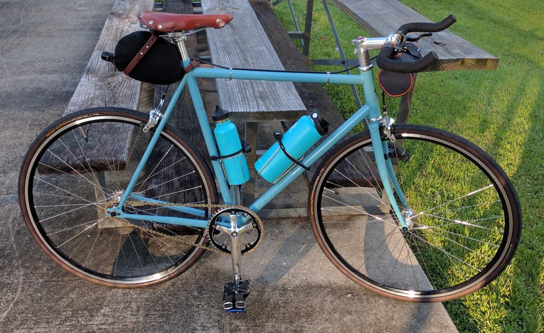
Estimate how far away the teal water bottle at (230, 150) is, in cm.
217.0
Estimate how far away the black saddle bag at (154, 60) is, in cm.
199.5
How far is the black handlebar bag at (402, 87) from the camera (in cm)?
190.0
